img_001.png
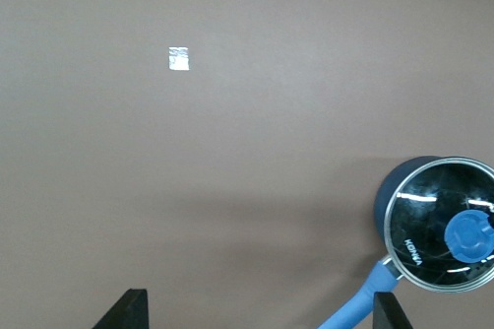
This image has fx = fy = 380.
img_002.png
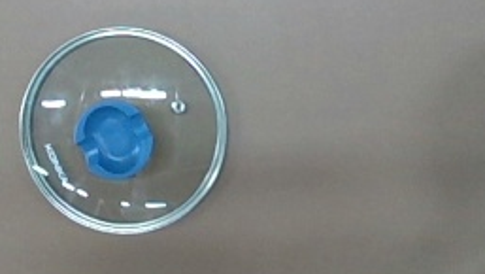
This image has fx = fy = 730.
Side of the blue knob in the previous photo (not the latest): right.
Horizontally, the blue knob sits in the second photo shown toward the left.
